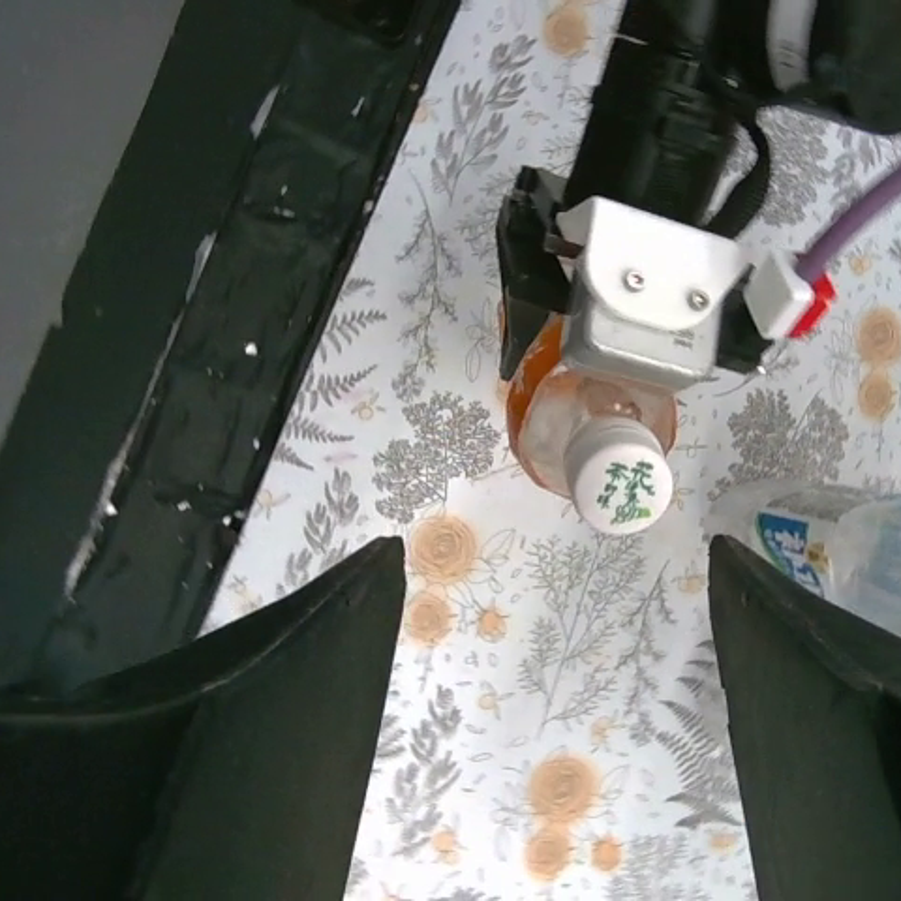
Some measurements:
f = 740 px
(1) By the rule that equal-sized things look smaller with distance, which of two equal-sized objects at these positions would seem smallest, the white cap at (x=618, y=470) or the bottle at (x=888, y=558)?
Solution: the bottle
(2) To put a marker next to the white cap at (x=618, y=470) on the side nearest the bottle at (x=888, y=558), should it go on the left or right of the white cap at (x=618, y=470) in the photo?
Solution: right
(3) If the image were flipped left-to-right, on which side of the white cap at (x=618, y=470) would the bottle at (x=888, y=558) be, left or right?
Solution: left
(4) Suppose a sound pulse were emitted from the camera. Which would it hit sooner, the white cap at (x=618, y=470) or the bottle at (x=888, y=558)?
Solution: the white cap
